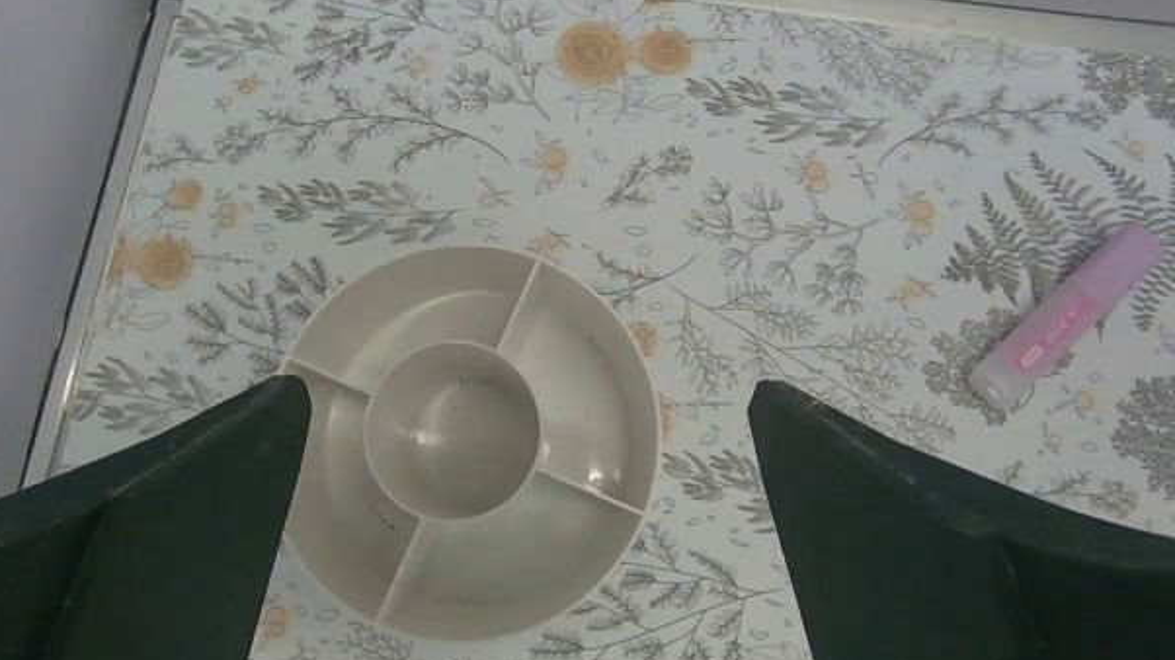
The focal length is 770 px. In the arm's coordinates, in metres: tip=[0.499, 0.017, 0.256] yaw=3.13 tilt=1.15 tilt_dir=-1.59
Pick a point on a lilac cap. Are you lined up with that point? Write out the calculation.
Lilac cap: at (1129, 252)
Where the gripper would land if lowered straight down: (530, 468)
Gap right in the picture ≈ 0.297 m
Gap up in the picture ≈ 0.102 m
Picture right, in the arm's axes = (cos(yaw), sin(yaw)) = (cos(3.13), sin(3.13)) = (-1.000, 0.012)
Picture up, in the arm's axes = (-sin(yaw), cos(yaw)) = (-0.012, -1.000)
Move = gap right × picture right + gap up × picture up = 0.297 × (-1.000, 0.012) + 0.102 × (-0.012, -1.000) = (-0.298, -0.098) m
Goal = tip + move = (0.499, 0.017) + (-0.298, -0.098) = (0.201, -0.081) m
Length of the move = √((-0.298)² + (-0.098)²) = 0.314 m
Lined up (within 0.02 m)? 0.314 ≥ 0.02, so no
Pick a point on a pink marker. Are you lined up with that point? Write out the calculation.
Pink marker: at (1033, 346)
Where the gripper would land if lowered straight down: (530, 468)
Gap right in the picture ≈ 0.243 m
Gap up in the picture ≈ 0.056 m
Picture right, in the arm's axes = (cos(yaw), sin(yaw)) = (cos(3.13), sin(3.13)) = (-1.000, 0.012)
Picture up, in the arm's axes = (-sin(yaw), cos(yaw)) = (-0.012, -1.000)
Move = gap right × picture right + gap up × picture up = 0.243 × (-1.000, 0.012) + 0.056 × (-0.012, -1.000) = (-0.244, -0.053) m
Goal = tip + move = (0.499, 0.017) + (-0.244, -0.053) = (0.255, -0.036) m
Length of the move = √((-0.244)² + (-0.053)²) = 0.250 m
Lined up (within 0.02 m)? 0.250 ≥ 0.02, so no
